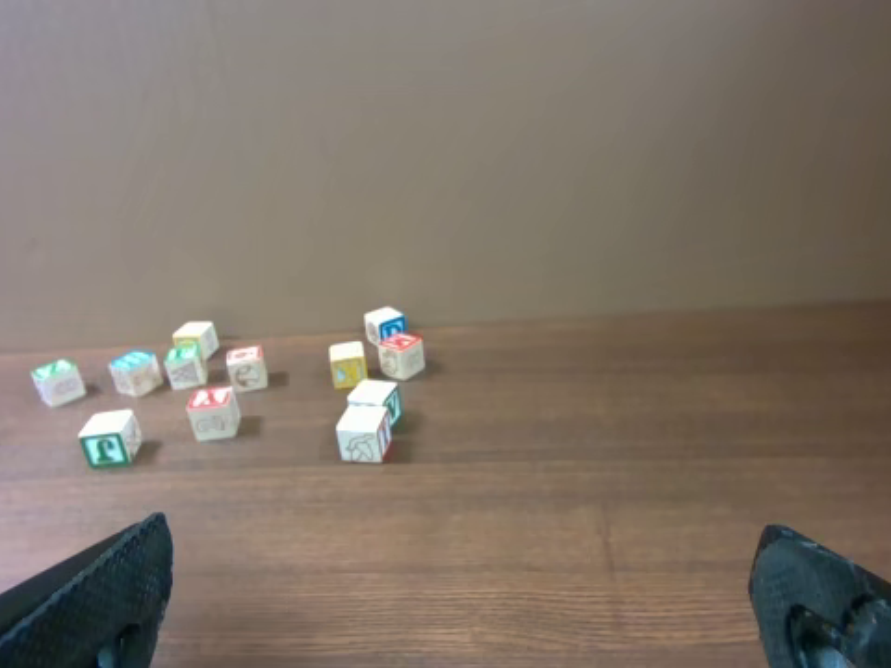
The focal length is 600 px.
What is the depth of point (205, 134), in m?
0.56
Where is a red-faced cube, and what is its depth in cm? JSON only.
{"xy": [400, 351], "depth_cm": 52.8}
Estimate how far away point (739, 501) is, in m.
0.36
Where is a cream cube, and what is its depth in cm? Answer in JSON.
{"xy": [362, 427], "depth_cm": 42.1}
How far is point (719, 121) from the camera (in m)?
0.55
